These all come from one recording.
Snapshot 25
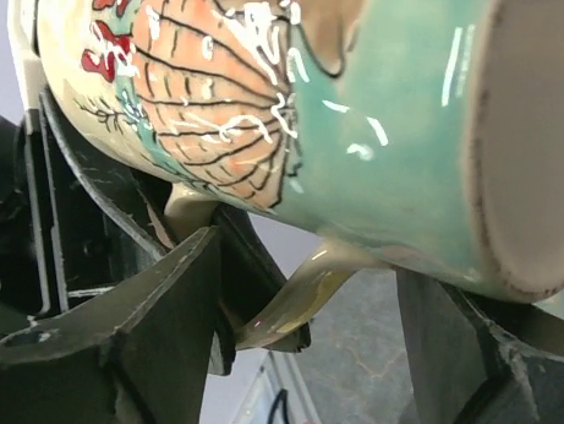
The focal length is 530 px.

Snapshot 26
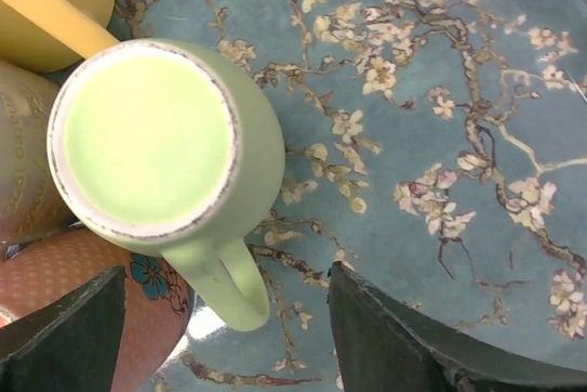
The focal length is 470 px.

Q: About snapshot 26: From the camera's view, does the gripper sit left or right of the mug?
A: Right
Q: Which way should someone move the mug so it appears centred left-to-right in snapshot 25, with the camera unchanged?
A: Left
